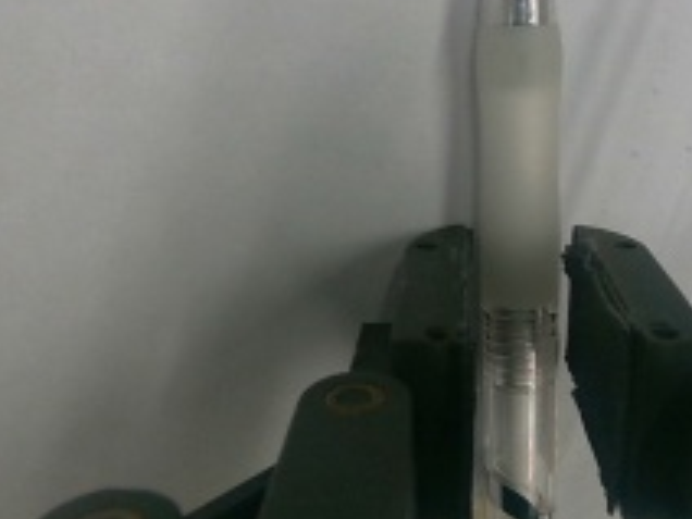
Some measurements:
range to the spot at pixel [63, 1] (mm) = 84
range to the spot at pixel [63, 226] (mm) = 92
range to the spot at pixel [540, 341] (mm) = 87
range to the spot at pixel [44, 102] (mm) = 87
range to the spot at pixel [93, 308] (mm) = 96
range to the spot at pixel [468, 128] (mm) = 100
